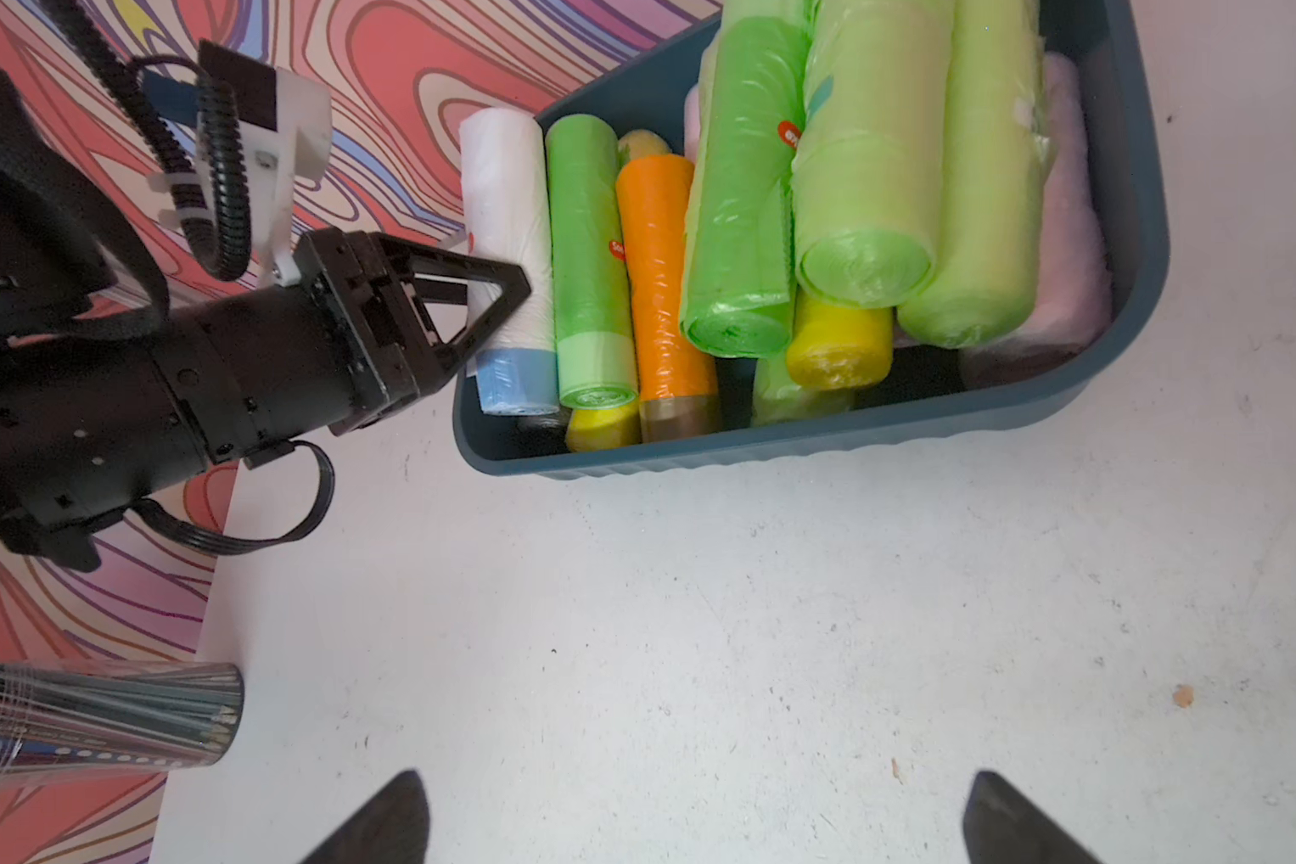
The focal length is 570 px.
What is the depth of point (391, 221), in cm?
57.2
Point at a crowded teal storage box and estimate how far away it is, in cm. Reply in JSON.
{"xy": [922, 403], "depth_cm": 21.6}
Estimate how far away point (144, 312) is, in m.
0.203
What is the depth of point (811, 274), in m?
0.214
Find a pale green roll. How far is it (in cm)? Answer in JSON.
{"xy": [878, 64], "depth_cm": 20.2}
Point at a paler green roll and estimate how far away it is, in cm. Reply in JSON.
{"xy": [583, 163], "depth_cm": 31.9}
